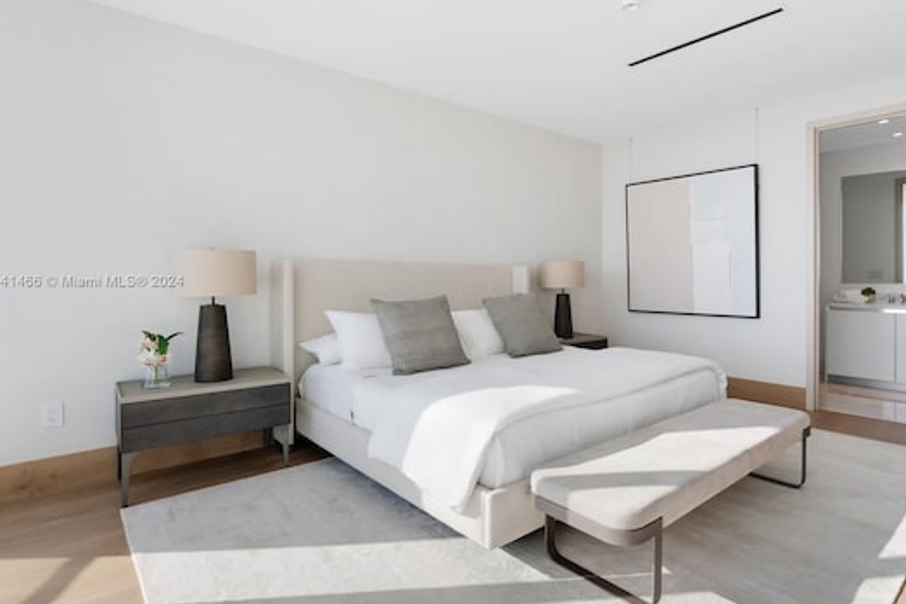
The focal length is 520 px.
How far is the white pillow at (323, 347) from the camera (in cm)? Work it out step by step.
Opposite edges: (300, 347), (336, 338)
Physical size: about 24.4 cm
Size in pixels = sqrt((336 - 300)^2 + (347 - 338)^2) = 37 px
Depth = focal length * physical size / size in pixels = 520 * 24.4 / 37 = 342.9 cm
